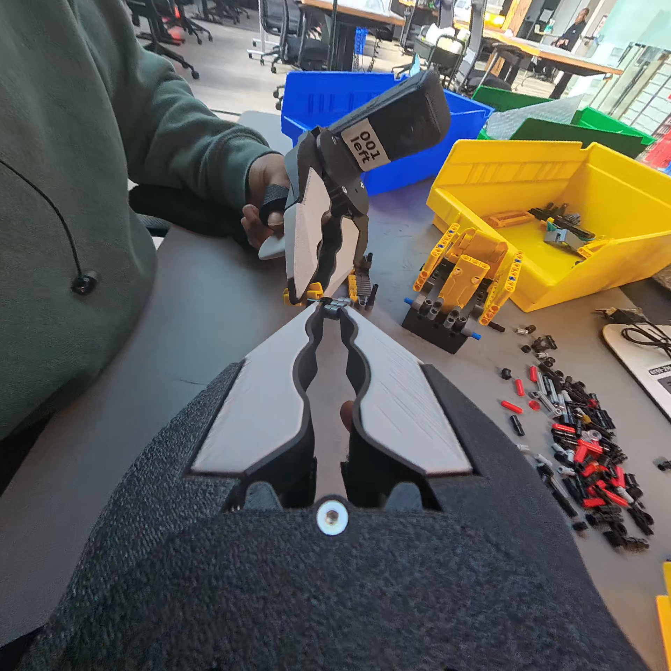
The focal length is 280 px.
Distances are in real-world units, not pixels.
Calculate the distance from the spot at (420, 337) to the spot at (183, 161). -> It's about 311 millimeters.
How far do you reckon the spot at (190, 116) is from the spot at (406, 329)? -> They're about 316 millimeters apart.
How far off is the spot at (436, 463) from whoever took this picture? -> I'd estimate 65 millimeters.
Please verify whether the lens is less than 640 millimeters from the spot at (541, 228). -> yes
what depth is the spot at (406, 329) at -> Roughly 278 millimeters.
